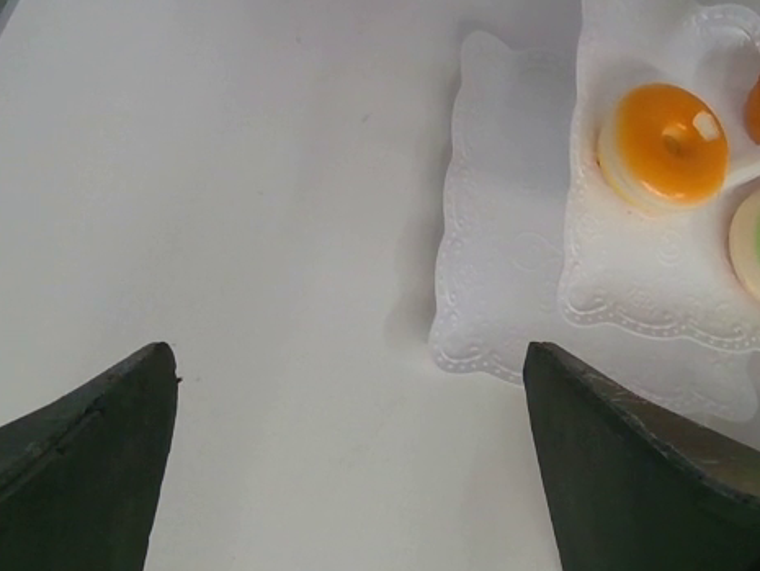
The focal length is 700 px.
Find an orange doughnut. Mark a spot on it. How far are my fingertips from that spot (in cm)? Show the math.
Where the fingertips would meet: pixel (350, 358), depth ≈ 14.9 cm
Orange doughnut: pixel (659, 149), depth ≈ 34.7 cm
Forward = object depth - fingertip depth = 34.7 - 14.9 = 19.8 cm
Right of the fingertips ≈ 15.1 cm
Down from the fingertips ≈ -8.0 cm
Total distance = sqrt(forward^2 + right^2 + down^2) = sqrt(19.8^2 + 15.1^2 + (-8.0)^2) = 26.2 cm
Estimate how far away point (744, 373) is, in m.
0.504
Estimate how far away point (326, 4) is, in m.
0.502
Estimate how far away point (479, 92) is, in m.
0.512
